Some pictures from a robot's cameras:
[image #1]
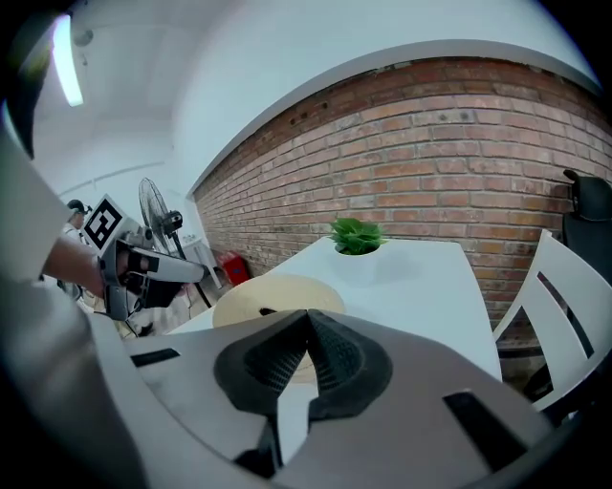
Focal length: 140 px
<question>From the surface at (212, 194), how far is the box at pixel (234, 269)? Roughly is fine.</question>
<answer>Around 1.0 meters.</answer>
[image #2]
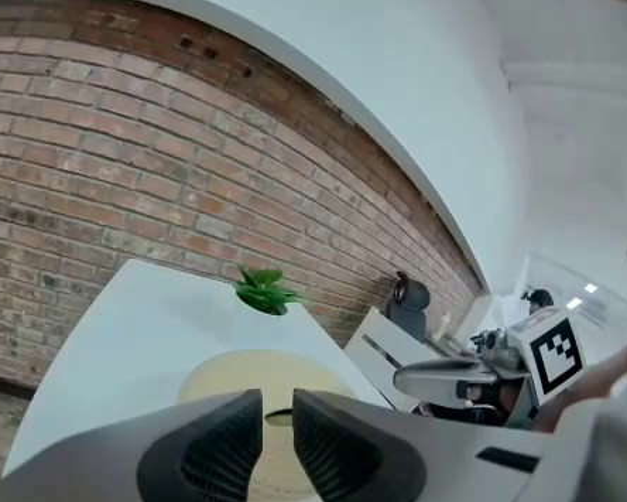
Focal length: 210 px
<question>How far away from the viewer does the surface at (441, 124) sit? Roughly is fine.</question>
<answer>Around 0.8 meters.</answer>
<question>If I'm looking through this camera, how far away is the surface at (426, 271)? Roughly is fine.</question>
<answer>Around 1.3 meters.</answer>
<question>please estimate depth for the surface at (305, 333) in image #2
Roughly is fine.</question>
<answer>Around 0.6 meters.</answer>
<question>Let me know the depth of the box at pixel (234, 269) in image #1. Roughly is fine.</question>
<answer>Around 1.4 meters.</answer>
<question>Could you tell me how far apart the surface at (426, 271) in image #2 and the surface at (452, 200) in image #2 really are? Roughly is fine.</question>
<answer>Around 0.5 meters.</answer>
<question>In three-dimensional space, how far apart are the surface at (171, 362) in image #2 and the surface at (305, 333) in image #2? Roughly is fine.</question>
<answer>Around 0.4 meters.</answer>
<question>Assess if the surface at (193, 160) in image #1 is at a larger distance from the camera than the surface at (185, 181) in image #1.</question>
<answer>No.</answer>
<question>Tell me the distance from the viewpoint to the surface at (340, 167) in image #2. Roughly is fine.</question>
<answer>Around 0.8 meters.</answer>
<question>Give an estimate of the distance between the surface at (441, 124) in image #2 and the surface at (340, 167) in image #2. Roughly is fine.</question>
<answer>Around 0.5 meters.</answer>
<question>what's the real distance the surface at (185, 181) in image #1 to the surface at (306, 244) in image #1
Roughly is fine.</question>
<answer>Around 2.2 meters.</answer>
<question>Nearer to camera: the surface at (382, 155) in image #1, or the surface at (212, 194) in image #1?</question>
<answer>The surface at (382, 155) in image #1.</answer>
